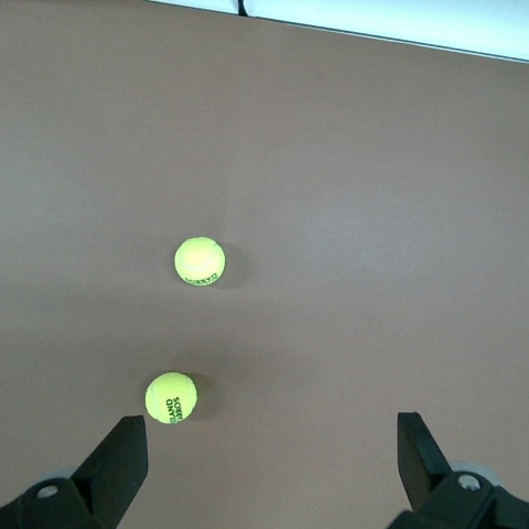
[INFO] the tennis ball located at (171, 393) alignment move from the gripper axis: 15.5 cm left, then 15.4 cm down
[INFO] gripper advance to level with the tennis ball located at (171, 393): 38.2 cm
